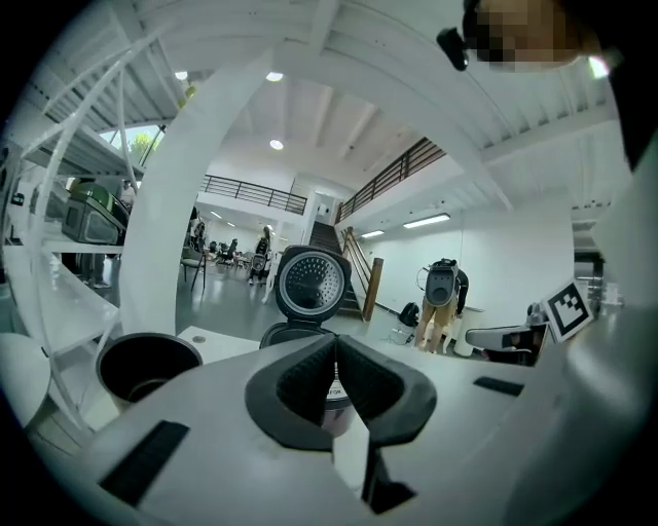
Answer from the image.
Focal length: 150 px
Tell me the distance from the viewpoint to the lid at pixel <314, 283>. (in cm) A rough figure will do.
around 55 cm
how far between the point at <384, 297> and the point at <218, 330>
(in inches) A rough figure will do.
around 153 in
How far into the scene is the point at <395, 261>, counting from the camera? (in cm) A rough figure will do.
around 410 cm
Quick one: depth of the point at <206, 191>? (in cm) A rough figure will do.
around 483 cm
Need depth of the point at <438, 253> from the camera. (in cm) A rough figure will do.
around 296 cm
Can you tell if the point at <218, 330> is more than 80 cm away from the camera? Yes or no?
yes
